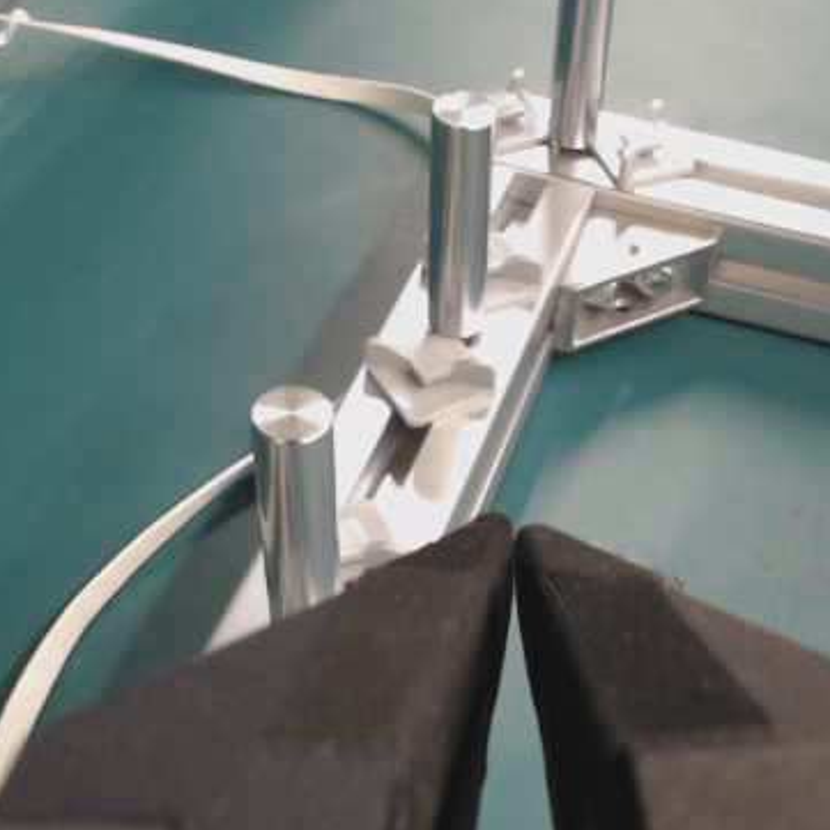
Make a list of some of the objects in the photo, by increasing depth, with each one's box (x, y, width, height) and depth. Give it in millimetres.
1. metal cylinder: [251, 386, 89, 235]; 218 mm
2. metal cylinder: [428, 92, 69, 246]; 272 mm
3. white plastic clip: [363, 336, 134, 92]; 287 mm

